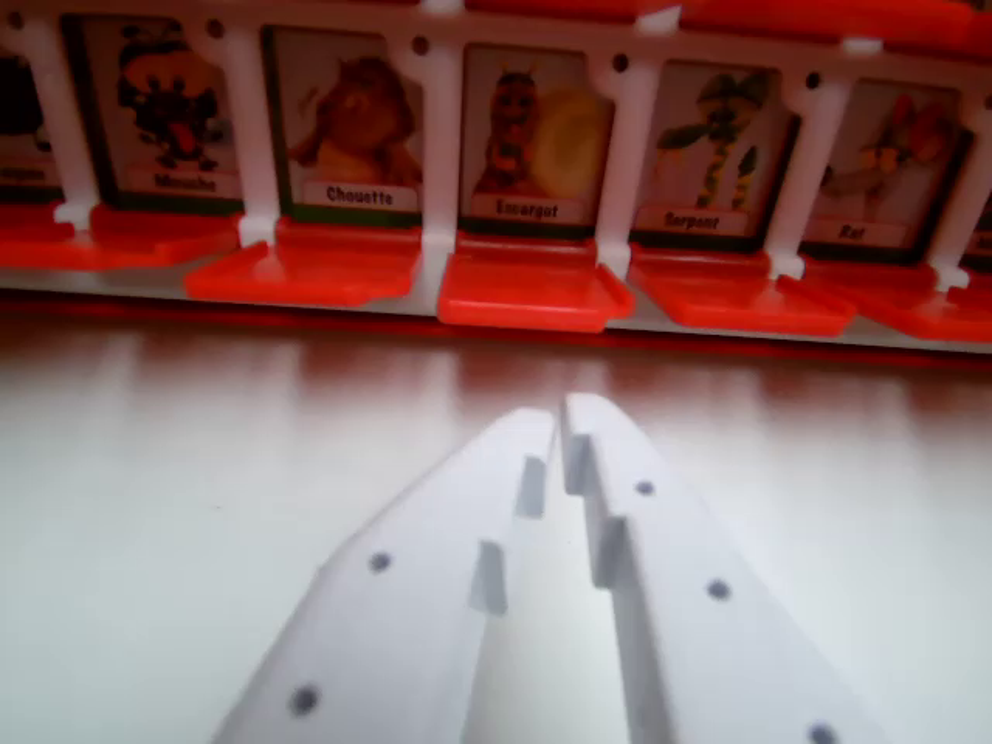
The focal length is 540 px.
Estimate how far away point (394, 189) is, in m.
0.100
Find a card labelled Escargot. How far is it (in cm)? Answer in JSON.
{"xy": [535, 148], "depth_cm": 9.5}
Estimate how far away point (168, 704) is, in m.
0.090
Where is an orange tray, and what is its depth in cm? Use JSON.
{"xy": [523, 292], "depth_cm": 7.6}
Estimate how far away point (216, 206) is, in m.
0.100
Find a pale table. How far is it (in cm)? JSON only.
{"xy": [171, 513], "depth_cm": 10.0}
